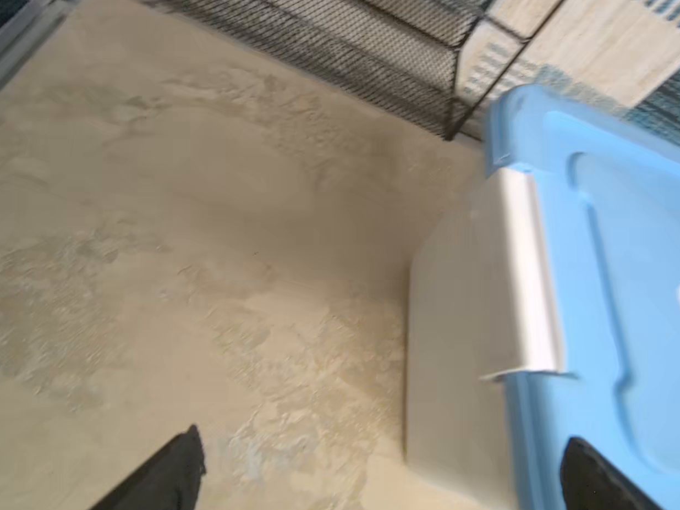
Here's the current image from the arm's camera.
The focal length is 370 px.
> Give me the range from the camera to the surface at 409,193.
About 39.2 centimeters.
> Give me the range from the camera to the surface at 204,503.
About 24.7 centimeters.
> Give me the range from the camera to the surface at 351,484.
About 27.1 centimeters.
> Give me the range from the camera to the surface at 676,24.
About 32.8 centimeters.
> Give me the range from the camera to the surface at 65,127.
About 32.0 centimeters.
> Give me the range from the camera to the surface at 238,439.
About 26.5 centimeters.
